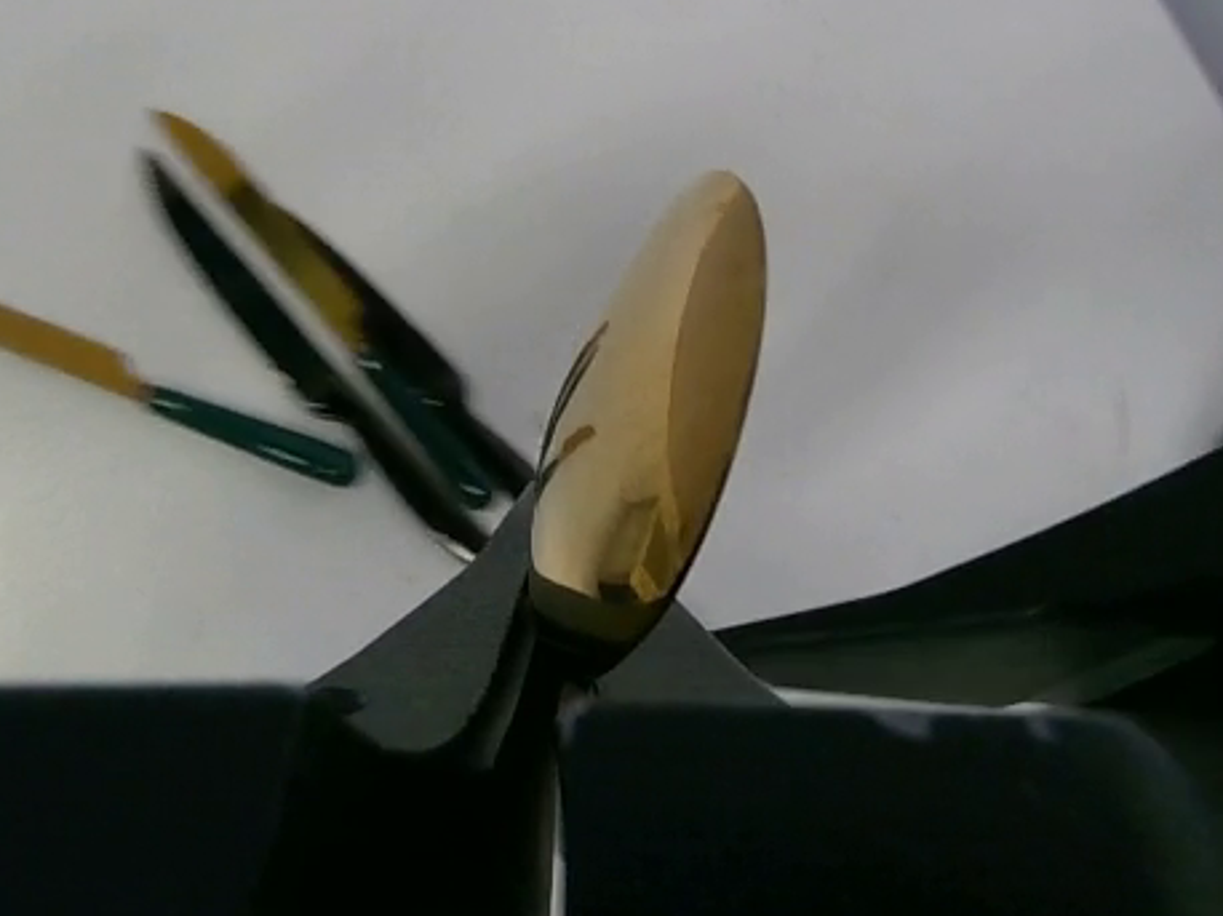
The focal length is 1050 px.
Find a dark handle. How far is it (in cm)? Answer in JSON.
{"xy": [273, 441], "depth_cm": 38.9}
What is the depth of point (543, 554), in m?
0.110
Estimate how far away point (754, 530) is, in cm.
48.3
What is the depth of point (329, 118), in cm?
41.9
